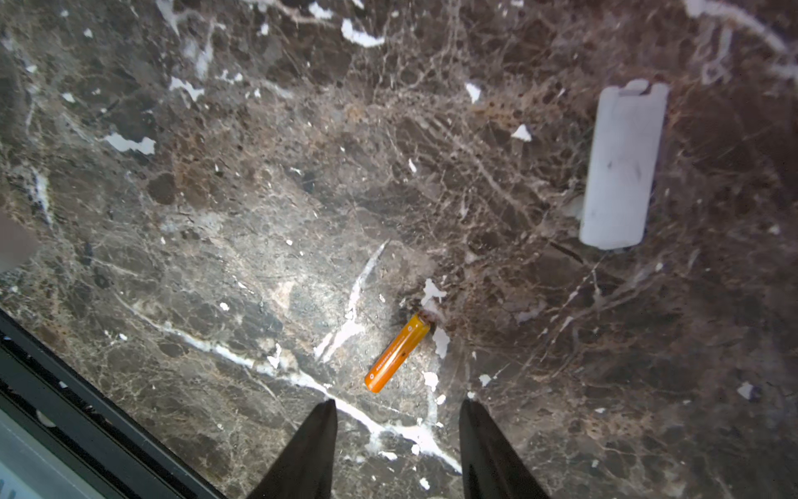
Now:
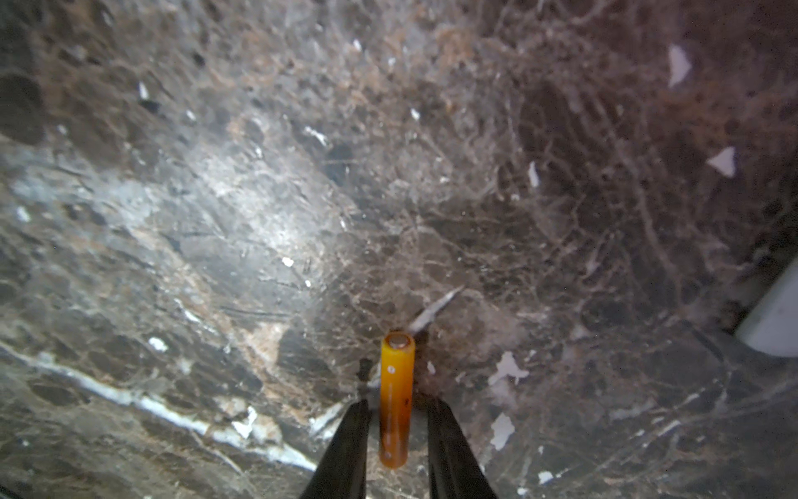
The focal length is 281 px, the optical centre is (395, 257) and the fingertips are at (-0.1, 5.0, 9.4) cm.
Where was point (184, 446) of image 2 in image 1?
[240, 379]
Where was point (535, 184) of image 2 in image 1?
[414, 170]
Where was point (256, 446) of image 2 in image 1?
[282, 374]
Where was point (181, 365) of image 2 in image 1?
[237, 319]
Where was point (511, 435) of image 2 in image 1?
[449, 344]
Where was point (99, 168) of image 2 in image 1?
[197, 209]
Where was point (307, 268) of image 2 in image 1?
[300, 244]
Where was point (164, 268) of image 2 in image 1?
[227, 257]
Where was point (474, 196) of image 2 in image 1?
[382, 184]
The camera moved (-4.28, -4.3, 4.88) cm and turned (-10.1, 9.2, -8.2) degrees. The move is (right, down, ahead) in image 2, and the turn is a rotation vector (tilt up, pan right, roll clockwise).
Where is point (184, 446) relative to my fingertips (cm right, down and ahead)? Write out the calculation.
Match in image 1: (240, 379)
Lens distortion: small
Without the rotation = (240, 379) rotated by (10.1, -9.2, 8.2) degrees = (172, 307)
Parallax in y = 307 - 446 = -139 px
Pixels from centre = 307 - 257 = 50 px
Depth = (focal length * move down - pixels from centre * move ahead) / parallax = (281 * (-4.3) - 50 * 4.88) / (-139) = (-1208.3 - 244) / (-139) = -1452.3 / (-139) = 10.4 cm
Right of the camera ~ -7.9 cm
Down from the camera ~ 6.6 cm
From the fingertips = (right, down, depth) - fingertips = (-7.9, 6.6, 10.4) - (-0.1, 5.0, 9.4) = (-7.8, 1.6, 1.0) cm
Between the fingers? no
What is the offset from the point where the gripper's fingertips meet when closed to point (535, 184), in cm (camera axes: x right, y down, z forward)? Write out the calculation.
Match in image 1: (414, 170)
Lens distortion: small
Without the rotation = (414, 170) rotated by (10.1, -9.2, 8.2) degrees = (385, 113)
Parallax in x = 385 - 535 = -150 px
Pixels from centre = 385 - 395 = -10 px
Depth = (focal length * move right - pixels from centre * move ahead) / parallax = (281 * (-4.28) - (-10) * 4.88) / (-150) = (-1202.68 - (-48.8)) / (-150) = -1153.88 / (-150) = 7.7 cm
Right of the camera = (x - centre x) * depth / focal length = (535 - 395) * 7.7 / 281 = 3.8 cm
Down from the camera = (y - centre y) * depth / focal length = (184 - 257) * 7.7 / 281 = -2.0 cm
From the fingertips = (right, down, depth) - fingertips = (3.8, -2.0, 7.7) - (-0.1, 5.0, 9.4) = (3.9, -7.0, -1.7) cm
Between the fingers? no
